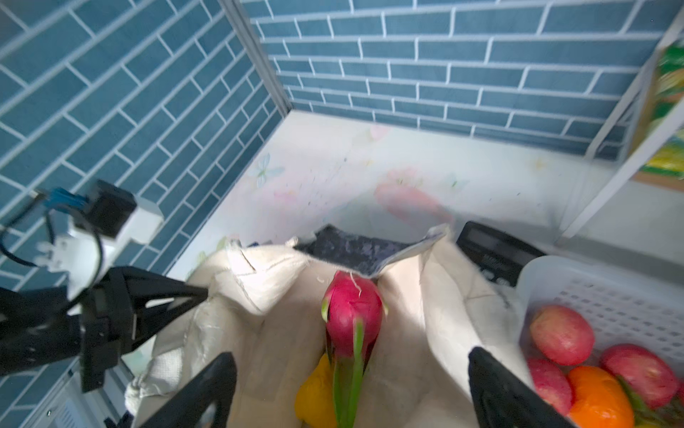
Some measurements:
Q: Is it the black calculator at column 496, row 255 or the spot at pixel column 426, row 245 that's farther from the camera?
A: black calculator at column 496, row 255
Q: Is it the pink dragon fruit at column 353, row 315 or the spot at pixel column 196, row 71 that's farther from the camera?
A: spot at pixel column 196, row 71
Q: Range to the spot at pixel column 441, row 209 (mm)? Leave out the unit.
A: 460
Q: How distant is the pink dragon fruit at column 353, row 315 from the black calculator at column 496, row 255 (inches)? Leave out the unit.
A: 9.3
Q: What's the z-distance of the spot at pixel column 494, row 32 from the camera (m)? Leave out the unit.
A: 0.382
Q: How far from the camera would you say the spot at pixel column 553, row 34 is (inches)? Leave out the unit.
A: 13.8
